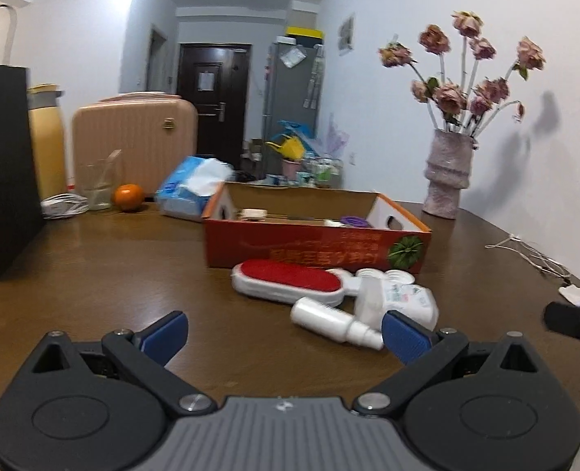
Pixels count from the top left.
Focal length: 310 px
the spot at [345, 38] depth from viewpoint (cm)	213.7
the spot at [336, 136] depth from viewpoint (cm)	246.8
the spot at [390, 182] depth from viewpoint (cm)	156.7
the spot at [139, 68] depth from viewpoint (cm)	268.3
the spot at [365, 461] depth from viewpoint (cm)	4.1
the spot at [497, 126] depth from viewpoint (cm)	76.4
